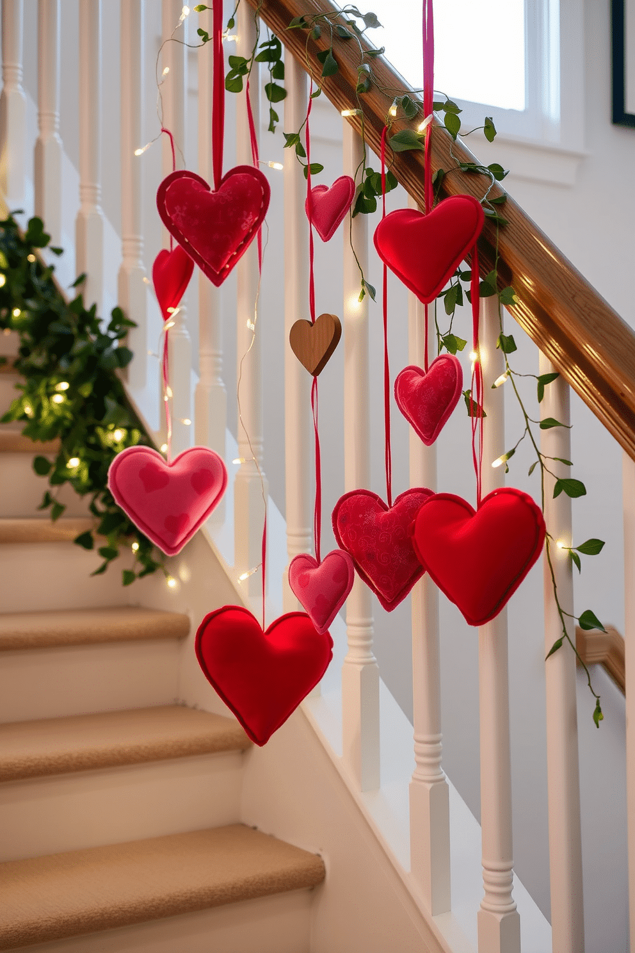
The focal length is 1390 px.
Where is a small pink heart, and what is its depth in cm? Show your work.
Pixel: (168, 492)
Edge pixels: (109, 487), (221, 496)
Apparent size = √((221 - 109)² + (496 - 487)²) = 112 px
Actual size ≈ 13.7 cm
Depth = focal length × actual size / apparent size = 1390 × 13.7 / 112 = 170.0 cm
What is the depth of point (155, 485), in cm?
168.1
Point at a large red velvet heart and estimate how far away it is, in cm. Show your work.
Pixel: (261, 664)
Edge pixels: (196, 633), (310, 689)
Apparent size = √((310 - 196)² + (689 - 633)²) = 127 px
Actual size ≈ 14.7 cm
Depth = focal length × actual size / apparent size = 1390 × 14.7 / 127 = 160.9 cm
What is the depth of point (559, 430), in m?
1.525
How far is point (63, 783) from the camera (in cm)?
181.4
